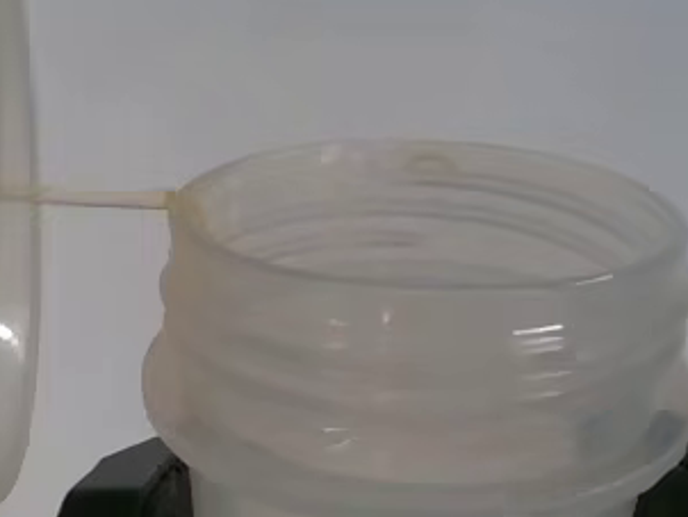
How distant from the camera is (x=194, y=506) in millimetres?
81

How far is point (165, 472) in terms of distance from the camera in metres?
0.08

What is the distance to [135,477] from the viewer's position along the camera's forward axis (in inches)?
2.94

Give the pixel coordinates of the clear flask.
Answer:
(422, 376)

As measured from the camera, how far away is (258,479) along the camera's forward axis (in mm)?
76

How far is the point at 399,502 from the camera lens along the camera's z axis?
0.07 metres

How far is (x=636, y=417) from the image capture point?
0.272 ft
